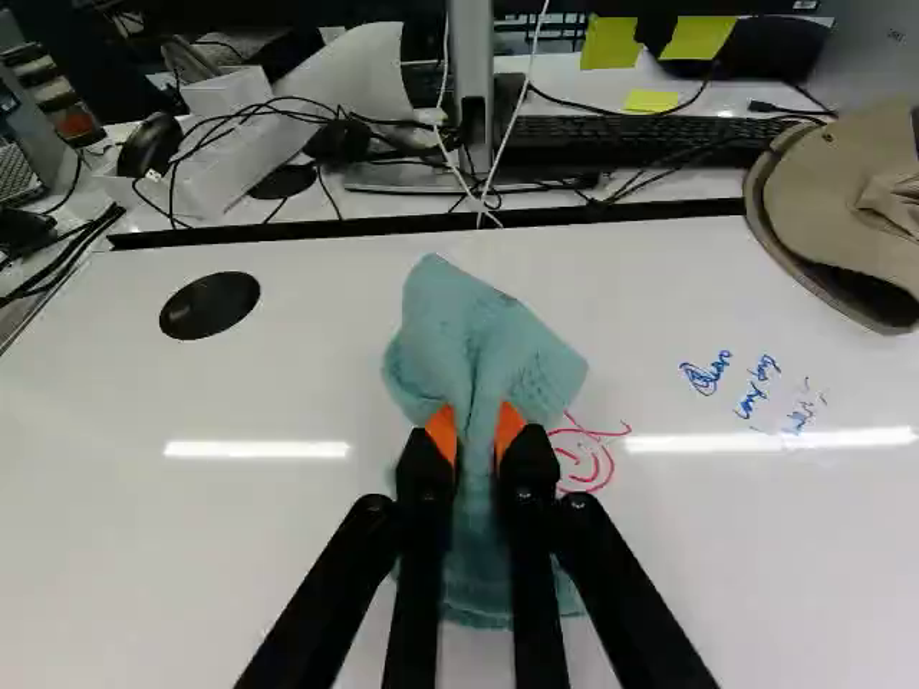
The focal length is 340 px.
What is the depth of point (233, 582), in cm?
18.4
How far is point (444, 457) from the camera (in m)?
0.130
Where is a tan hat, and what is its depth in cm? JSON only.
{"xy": [830, 194], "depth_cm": 35.2}
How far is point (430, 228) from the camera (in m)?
0.392
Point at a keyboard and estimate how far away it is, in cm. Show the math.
Pixel: (566, 144)
Opposite edges: (507, 145), (770, 141)
Span in the image = √((770 − 507)² + (145 − 141)²) = 263 px
Real span ≈ 31.8 cm
Distance from the camera = focal length × real span ÷ span in the image = 340 × 31.8 ÷ 263 = 41.1 cm
